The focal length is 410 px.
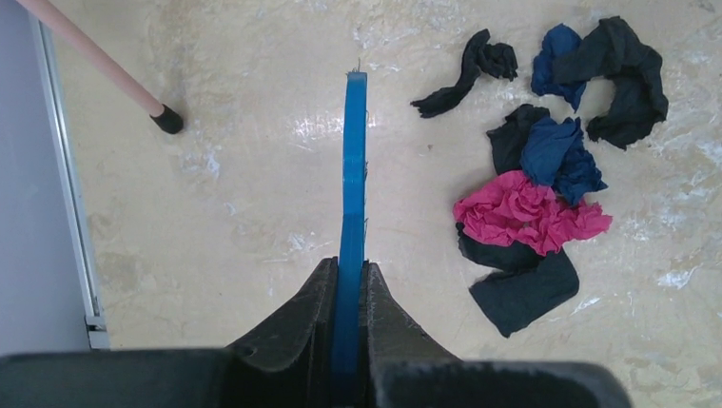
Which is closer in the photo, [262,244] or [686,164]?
[686,164]

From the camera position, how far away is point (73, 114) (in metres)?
0.41

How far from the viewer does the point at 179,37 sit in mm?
371

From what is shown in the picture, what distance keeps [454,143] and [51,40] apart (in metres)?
0.41

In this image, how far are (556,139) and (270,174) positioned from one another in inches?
9.43

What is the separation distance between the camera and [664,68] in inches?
11.53

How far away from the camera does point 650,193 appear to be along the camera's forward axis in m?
0.31

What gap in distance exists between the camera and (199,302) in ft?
1.37

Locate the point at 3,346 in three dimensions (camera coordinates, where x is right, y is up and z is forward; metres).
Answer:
(-0.347, -0.139, 0.404)

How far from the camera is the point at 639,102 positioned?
284mm

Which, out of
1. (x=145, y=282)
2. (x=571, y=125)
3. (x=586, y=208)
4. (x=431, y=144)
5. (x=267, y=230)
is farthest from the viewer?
(x=145, y=282)

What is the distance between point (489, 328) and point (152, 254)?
1.101 ft

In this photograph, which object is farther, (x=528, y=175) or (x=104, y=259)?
(x=104, y=259)

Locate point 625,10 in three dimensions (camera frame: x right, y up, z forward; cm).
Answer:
(19.5, 14.2, 29.2)

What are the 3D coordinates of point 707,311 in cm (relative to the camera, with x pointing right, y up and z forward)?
(27.7, -8.6, 31.6)

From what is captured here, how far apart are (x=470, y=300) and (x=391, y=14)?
0.819 feet

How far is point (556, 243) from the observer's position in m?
0.30

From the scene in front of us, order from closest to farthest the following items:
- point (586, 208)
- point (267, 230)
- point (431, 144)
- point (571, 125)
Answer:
point (571, 125)
point (586, 208)
point (431, 144)
point (267, 230)

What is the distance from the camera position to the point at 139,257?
1.387ft

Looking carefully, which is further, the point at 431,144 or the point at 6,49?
the point at 6,49

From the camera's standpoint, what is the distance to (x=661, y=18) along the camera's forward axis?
0.944ft

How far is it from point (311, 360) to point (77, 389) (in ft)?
0.14

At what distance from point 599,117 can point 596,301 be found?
0.498 ft
